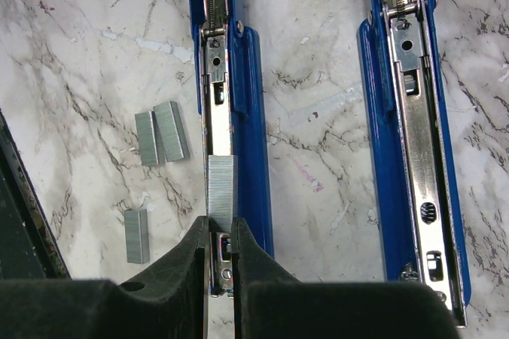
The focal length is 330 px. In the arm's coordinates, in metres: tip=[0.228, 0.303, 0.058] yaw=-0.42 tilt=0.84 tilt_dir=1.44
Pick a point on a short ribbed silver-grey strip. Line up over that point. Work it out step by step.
Short ribbed silver-grey strip: at (166, 110)
Going straight down, the gripper lands at: (250, 208)
Gap right in the picture ~ -0.050 m
Gap up in the picture ~ 0.058 m
Picture right, in the arm's axes = (cos(yaw), sin(yaw)) = (cos(-0.42), sin(-0.42)) = (0.913, -0.408)
Picture up, in the arm's axes = (-sin(yaw), cos(yaw)) = (0.408, 0.913)
Move = gap right * picture right + gap up * picture up = -0.050 * (0.913, -0.408) + 0.058 * (0.408, 0.913) = (-0.022, 0.073) m
Target = tip + move = (0.228, 0.303) + (-0.022, 0.073) = (0.206, 0.376) m
Length of the move = sqrt((-0.022)**2 + 0.073**2) = 0.076 m
Already lined up (within 0.02 m)? 0.076 >= 0.02, so no
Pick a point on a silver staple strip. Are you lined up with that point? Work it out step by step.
Silver staple strip: at (221, 163)
Going straight down, the gripper lands at: (250, 208)
Gap right in the picture ~ -0.001 m
Gap up in the picture ~ 0.028 m
Picture right, in the arm's axes = (cos(yaw), sin(yaw)) = (cos(-0.42), sin(-0.42)) = (0.913, -0.408)
Picture up, in the arm's axes = (-sin(yaw), cos(yaw)) = (0.408, 0.913)
Move = gap right * picture right + gap up * picture up = -0.001 * (0.913, -0.408) + 0.028 * (0.408, 0.913) = (0.011, 0.026) m
Target = tip + move = (0.228, 0.303) + (0.011, 0.026) = (0.239, 0.329) m
Length of the move = sqrt(0.011**2 + 0.026**2) = 0.028 m
Lined up (within 0.02 m)? 0.028 >= 0.02, so no
